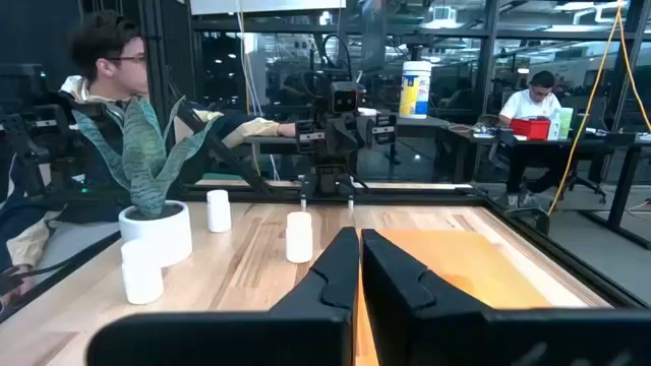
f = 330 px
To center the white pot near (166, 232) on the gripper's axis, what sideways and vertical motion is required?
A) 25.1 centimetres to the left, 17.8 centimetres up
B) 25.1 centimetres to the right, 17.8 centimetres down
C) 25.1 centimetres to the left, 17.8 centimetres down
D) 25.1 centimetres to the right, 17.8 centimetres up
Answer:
C)
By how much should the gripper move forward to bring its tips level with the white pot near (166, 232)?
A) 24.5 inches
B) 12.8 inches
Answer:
B)
